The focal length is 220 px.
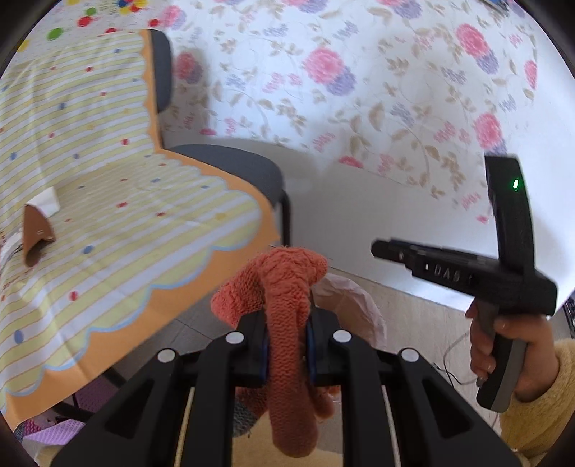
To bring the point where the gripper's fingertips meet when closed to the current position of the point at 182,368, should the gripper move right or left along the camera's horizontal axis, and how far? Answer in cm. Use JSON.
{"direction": "left", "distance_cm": 3.7}

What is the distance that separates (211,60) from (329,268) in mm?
869

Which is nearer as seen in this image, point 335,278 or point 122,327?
point 122,327

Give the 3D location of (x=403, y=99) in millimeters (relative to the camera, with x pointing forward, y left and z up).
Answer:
(424, -299, 369)

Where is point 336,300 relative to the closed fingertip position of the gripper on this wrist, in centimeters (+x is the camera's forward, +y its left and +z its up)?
(32.9, -10.7, -9.1)

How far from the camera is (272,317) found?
86 mm

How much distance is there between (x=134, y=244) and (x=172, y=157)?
26.6 cm

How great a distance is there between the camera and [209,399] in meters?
0.046

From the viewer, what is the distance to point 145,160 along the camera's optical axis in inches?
14.85

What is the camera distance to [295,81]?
49.4 centimetres

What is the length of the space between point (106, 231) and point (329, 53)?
2.031 feet

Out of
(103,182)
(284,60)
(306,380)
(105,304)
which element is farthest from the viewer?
(284,60)

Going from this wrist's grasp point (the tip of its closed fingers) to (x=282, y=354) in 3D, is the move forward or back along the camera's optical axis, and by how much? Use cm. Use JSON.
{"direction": "back", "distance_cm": 5.6}

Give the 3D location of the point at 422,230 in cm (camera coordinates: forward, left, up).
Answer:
(61.9, -43.7, 3.8)

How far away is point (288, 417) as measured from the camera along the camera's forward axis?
0.060 metres

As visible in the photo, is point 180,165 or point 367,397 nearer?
point 367,397

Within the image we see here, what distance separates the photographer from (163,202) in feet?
0.822

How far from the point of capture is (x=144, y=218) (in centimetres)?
22.0

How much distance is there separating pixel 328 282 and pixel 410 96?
1.686 feet

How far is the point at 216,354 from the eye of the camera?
6.4 cm

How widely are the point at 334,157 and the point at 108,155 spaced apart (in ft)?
1.913

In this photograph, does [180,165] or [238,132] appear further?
[238,132]

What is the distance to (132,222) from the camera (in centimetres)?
21.2

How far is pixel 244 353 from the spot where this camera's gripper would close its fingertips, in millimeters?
62

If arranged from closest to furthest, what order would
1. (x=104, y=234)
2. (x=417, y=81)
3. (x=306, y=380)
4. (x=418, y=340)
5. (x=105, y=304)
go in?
(x=306, y=380), (x=105, y=304), (x=104, y=234), (x=417, y=81), (x=418, y=340)

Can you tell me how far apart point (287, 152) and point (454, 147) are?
0.500 meters

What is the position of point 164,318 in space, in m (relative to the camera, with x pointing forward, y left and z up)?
(0.172, 0.112, -0.069)
